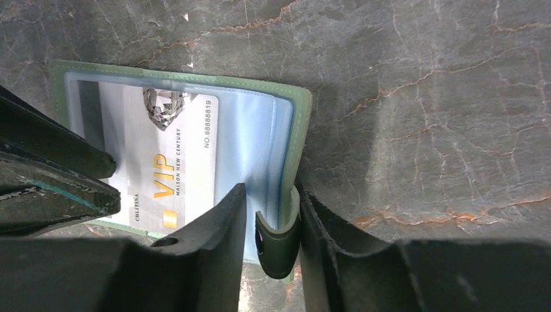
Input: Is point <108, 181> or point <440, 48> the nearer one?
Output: point <440, 48>
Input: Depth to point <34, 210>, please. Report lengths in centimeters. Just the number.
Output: 11.9
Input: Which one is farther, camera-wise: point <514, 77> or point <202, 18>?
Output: point <202, 18>
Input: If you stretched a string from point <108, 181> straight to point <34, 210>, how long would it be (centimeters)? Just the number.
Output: 5.2
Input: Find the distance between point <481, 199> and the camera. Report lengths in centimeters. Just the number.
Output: 13.4
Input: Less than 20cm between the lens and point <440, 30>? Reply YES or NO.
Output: YES
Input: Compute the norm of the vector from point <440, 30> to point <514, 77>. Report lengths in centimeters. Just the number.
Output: 3.7
